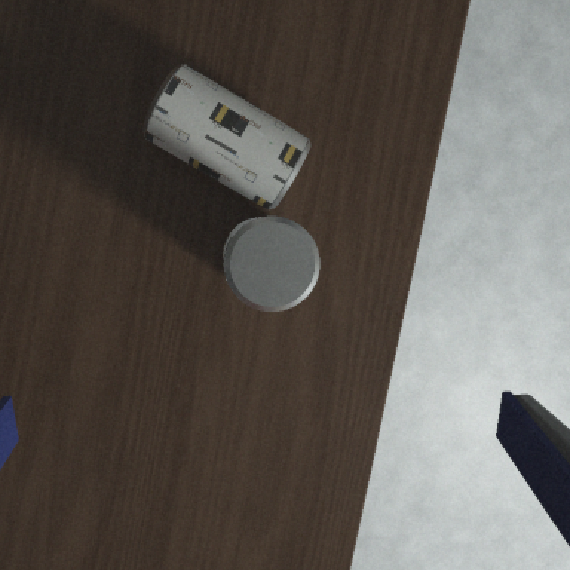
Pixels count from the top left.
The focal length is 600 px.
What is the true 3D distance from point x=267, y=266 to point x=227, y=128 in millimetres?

approximately 118 mm

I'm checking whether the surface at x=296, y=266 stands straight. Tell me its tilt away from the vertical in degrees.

approximately 90 degrees

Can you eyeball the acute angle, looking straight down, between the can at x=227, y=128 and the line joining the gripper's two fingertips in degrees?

approximately 31 degrees

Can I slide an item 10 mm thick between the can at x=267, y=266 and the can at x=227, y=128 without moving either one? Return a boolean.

false

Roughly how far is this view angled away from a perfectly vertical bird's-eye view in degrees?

approximately 9 degrees

